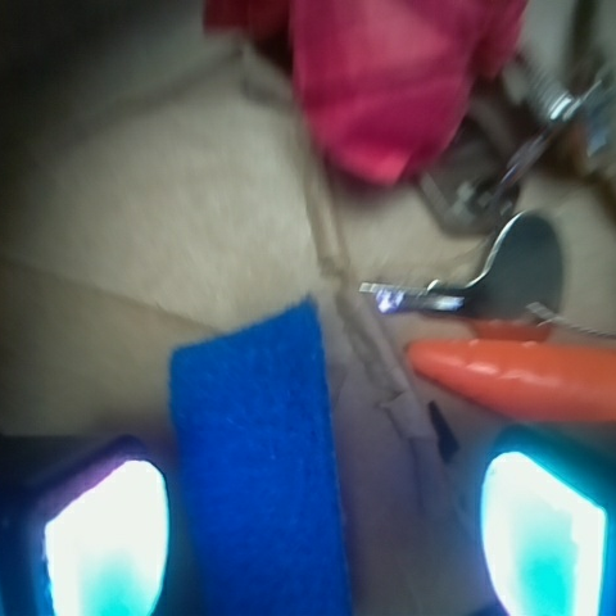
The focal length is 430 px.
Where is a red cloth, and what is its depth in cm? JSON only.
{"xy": [386, 69], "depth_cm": 5.9}
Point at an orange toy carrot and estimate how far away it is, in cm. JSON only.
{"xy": [531, 381], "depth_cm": 8.6}
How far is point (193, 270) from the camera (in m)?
0.093
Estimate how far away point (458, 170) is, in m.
0.093
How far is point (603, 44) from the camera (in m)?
0.092
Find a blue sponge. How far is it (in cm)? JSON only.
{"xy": [249, 390], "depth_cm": 7.4}
